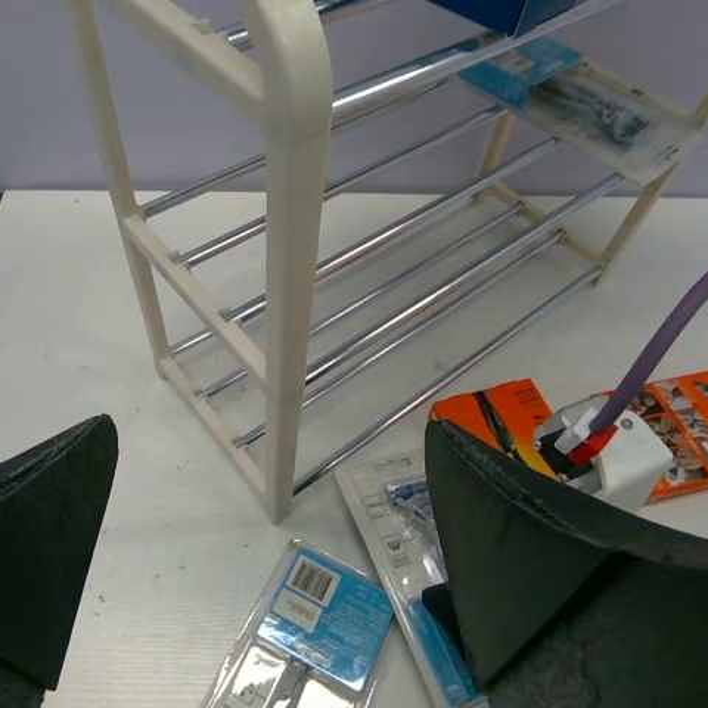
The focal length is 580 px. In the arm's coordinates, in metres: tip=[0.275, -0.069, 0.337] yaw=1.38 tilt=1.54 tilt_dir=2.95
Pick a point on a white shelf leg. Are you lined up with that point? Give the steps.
White shelf leg: pixel (286, 33)
Spot straight below the gripper: (264, 660)
Error right in the picture ≈ 0.000 m
Error up in the picture ≈ 0.096 m
Picture right, in the arm's axes = (cos(yaw), sin(yaw)) = (cos(1.38), sin(1.38)) = (0.190, 0.982)
Picture up, in the arm's axes = (-sin(yaw), cos(yaw)) = (-0.982, 0.190)
Move = error right · picture right + error up · picture up = 0.000 · (0.190, 0.982) + 0.096 · (-0.982, 0.190) = (-0.094, 0.018) m
Goal = tip + move = (0.275, -0.069) + (-0.094, 0.018) = (0.181, -0.051) m
Distance to move = √((-0.094)² + 0.018²) = 0.096 m
Lined up (within 0.02 m)? 0.096 ≥ 0.02, so no
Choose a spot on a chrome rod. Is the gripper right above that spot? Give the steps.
Chrome rod: pixel (385, 424)
Spot straight below the gripper: (264, 660)
Error right in the picture ≈ 0.101 m
Error up in the picture ≈ 0.194 m
Picture right, in the arm's axes = (cos(yaw), sin(yaw)) = (cos(1.38), sin(1.38)) = (0.190, 0.982)
Picture up, in the arm's axes = (-sin(yaw), cos(yaw)) = (-0.982, 0.190)
Move = error right · picture right + error up · picture up = 0.101 · (0.190, 0.982) + 0.194 · (-0.982, 0.190) = (-0.171, 0.136) m
Goal = tip + move = (0.275, -0.069) + (-0.171, 0.136) = (0.104, 0.067) m
Distance to move = √((-0.171)² + 0.136²) = 0.218 m
Lined up (within 0.02 m)? 0.218 ≥ 0.02, so no
